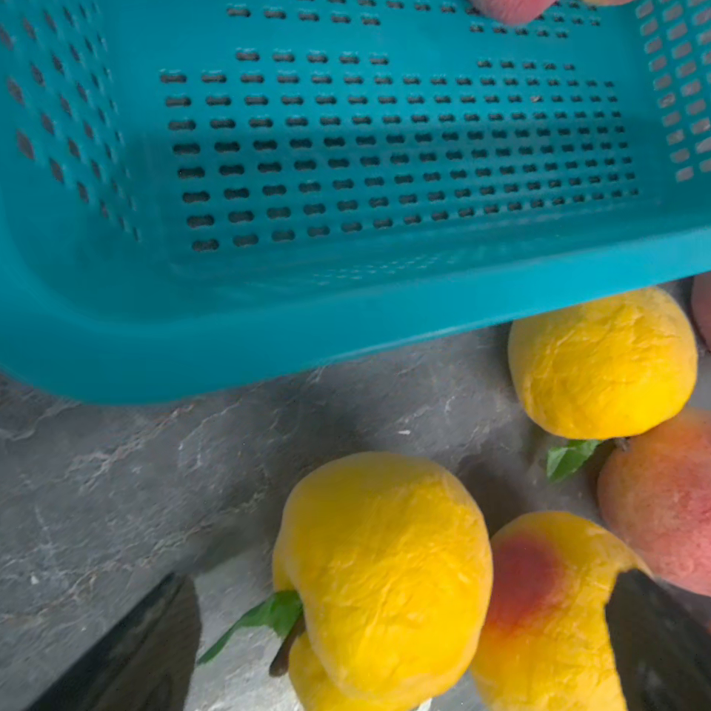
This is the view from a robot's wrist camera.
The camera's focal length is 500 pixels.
[request] does the yellow peach at column 381, row 577 fall within 2 cm of gripper tips
A: Yes
B: No
[reply] B
